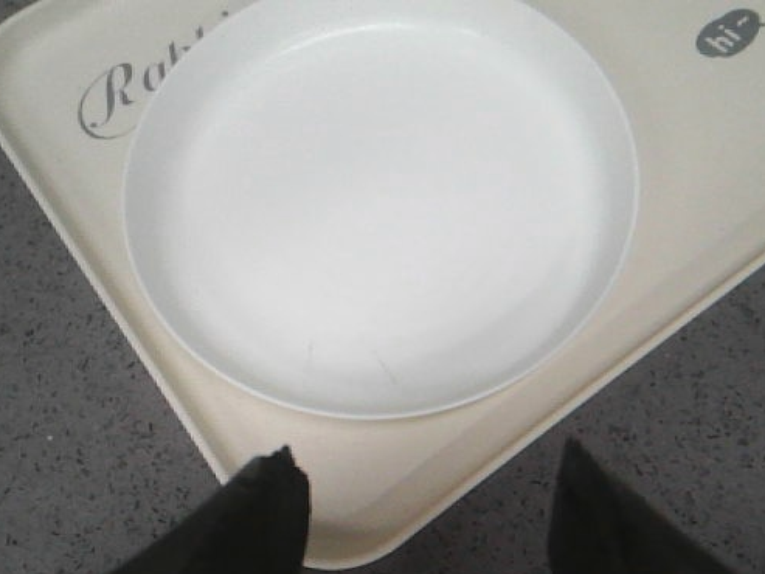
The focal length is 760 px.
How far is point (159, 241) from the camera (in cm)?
27.6
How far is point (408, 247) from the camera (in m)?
0.28
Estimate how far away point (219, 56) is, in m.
0.30
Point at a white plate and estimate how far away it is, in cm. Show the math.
Position in the image: (380, 193)
Opposite edges: (124, 208), (635, 208)
Apparent size = 635 - 124 = 511 px
Actual size ≈ 18.2 cm
Depth = focal length × actual size / apparent size = 760 × 18.2 / 511 = 27.1 cm
